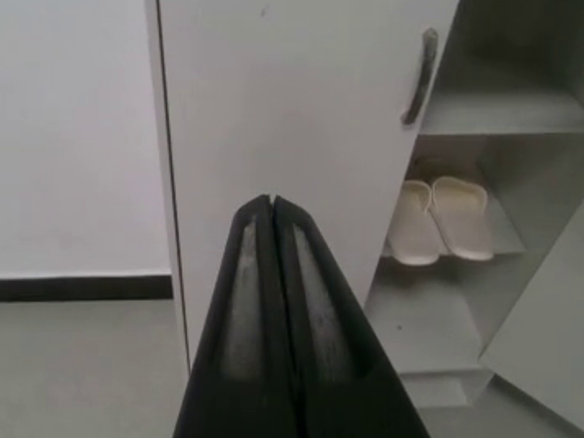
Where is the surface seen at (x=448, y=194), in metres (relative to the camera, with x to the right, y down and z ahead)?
(0.238, -0.038, 0.866)

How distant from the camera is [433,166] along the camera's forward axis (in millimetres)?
931

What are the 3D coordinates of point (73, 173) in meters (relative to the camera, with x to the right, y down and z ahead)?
(-0.372, -0.078, 0.873)

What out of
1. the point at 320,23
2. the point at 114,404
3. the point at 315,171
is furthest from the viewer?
the point at 114,404

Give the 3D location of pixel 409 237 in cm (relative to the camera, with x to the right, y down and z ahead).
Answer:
(16.7, 2.7, 80.6)

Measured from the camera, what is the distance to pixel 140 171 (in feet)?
2.922

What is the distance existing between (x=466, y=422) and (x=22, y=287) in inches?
35.80

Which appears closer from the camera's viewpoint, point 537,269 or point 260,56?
point 260,56

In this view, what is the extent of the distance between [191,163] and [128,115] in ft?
1.122

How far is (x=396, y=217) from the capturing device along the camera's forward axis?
823 mm

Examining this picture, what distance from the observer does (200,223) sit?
1.922 feet

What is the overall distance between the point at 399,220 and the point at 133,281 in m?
0.561

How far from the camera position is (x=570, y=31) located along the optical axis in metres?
0.738

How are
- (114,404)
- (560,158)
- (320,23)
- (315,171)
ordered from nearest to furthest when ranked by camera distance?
1. (320,23)
2. (315,171)
3. (560,158)
4. (114,404)

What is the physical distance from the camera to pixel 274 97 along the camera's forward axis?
492mm

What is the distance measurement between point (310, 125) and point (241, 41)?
0.111 meters

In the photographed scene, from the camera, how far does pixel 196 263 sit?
632mm

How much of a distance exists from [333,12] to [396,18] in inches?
2.16

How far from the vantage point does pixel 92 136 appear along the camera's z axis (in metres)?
0.827

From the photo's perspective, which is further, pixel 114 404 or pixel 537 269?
pixel 114 404

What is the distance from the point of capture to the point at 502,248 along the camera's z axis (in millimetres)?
834

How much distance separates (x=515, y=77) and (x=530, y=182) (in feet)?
0.529
